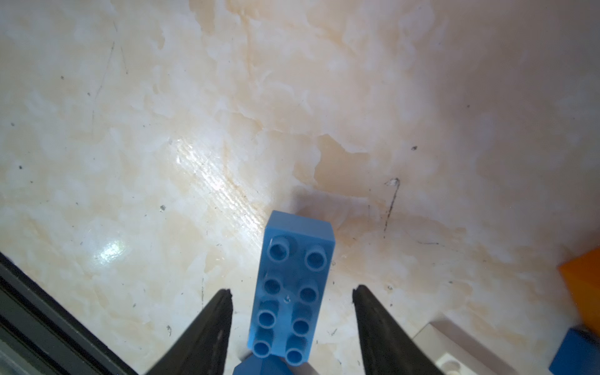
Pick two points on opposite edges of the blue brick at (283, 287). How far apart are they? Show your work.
True size: about 3.0 cm
Edge pixels: (256, 282), (322, 296)
Apparent size = sqrt((322 - 256)^2 + (296 - 282)^2) = 67 px
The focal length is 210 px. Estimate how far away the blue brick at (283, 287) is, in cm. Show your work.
Depth = focal length * true size / apparent size = 210 * 3.0 / 67 = 9.4 cm
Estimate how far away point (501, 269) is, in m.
0.127
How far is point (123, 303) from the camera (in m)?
0.152
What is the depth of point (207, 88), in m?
0.120
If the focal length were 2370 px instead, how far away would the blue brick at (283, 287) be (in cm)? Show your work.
Depth = focal length * true size / apparent size = 2370 * 3.0 / 67 = 106.1 cm
